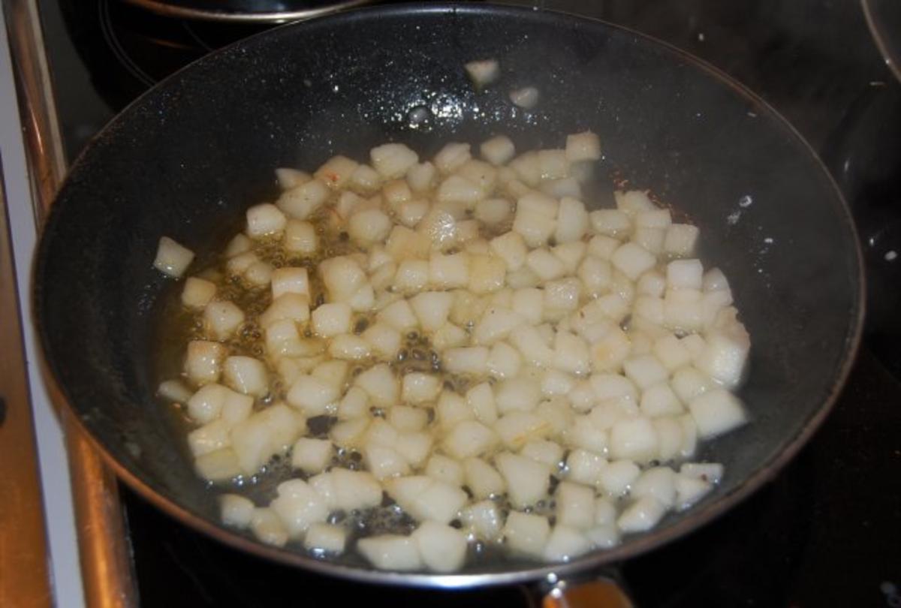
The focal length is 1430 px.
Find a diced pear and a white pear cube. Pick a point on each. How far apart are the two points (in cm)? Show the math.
Diced pear: at (391, 552), depth ≈ 44.3 cm
White pear cube: at (427, 497), depth ≈ 45.9 cm
Gap across the image ≈ 1.8 cm
Depth gap = 45.9 - 44.3 = 1.6 cm
Total distance = √(gap across the image² + depth gap²) = √(1.8² + 1.6²) = 2.4 cm
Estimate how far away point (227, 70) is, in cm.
53.2
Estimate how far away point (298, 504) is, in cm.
45.9
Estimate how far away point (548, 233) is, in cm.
54.6
